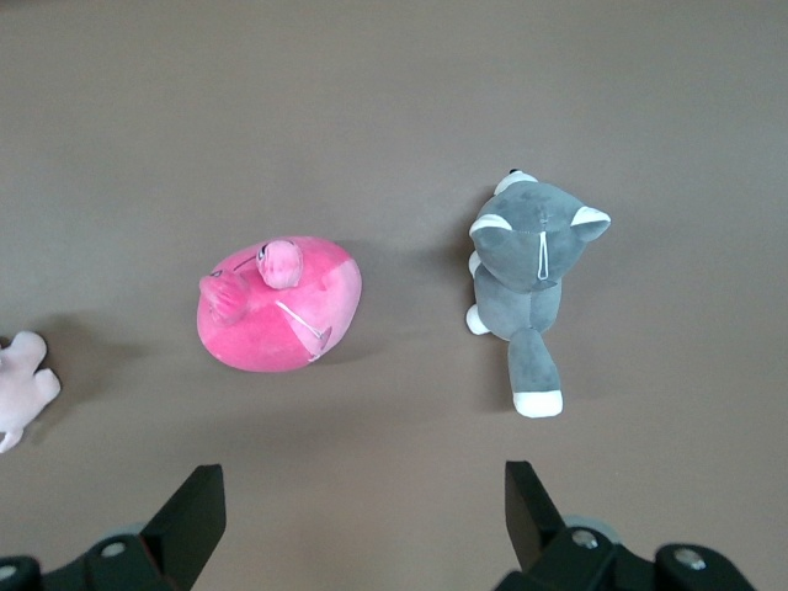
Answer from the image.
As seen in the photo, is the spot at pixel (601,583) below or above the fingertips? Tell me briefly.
The spot at pixel (601,583) appears below the fingertips in the photo.
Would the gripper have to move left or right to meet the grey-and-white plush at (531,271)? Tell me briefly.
That's right.
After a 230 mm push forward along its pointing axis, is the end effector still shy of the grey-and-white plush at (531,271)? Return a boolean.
True
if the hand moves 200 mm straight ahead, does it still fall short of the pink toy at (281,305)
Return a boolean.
True
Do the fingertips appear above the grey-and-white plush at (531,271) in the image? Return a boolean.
False.
